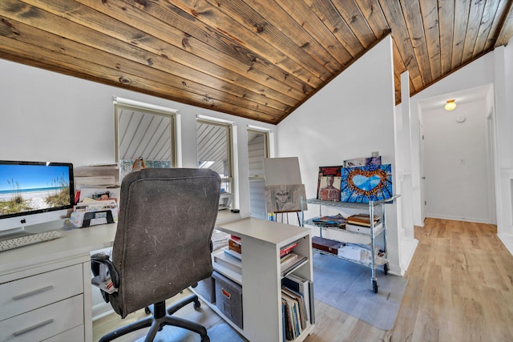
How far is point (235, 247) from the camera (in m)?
1.635
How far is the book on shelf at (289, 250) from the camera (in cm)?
138.8
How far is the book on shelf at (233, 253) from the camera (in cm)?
165.8
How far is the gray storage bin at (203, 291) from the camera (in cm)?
172.4
